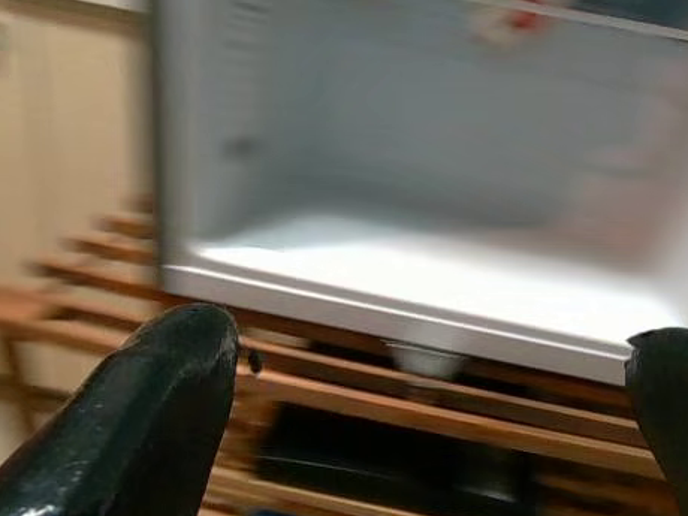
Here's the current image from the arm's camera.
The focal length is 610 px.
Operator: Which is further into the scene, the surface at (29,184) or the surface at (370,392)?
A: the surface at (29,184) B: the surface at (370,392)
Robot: A
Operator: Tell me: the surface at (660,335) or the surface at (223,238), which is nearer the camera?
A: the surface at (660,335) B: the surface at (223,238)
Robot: A
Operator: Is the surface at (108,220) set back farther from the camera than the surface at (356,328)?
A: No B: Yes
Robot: B
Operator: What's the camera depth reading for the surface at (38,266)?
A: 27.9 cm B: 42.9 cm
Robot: B
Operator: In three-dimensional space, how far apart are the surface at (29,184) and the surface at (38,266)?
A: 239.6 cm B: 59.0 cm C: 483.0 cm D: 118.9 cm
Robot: B
